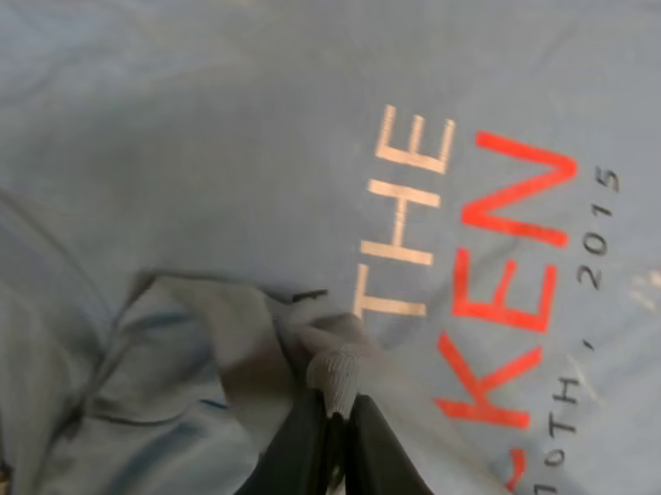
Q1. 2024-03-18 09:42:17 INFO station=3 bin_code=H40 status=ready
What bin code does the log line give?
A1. The bin code is H40.

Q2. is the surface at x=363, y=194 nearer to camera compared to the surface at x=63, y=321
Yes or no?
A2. No

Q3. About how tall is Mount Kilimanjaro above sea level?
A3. Mount Kilimanjaro is about 5,895 metres tall.

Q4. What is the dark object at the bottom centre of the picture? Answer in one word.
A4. Gripper

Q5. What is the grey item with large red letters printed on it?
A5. It is a piece of grey fabric that looks like a T-shirt.

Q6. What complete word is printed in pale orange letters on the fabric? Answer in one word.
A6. THE

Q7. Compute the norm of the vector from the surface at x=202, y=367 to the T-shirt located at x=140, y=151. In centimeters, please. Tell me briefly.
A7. approx 8.3 cm

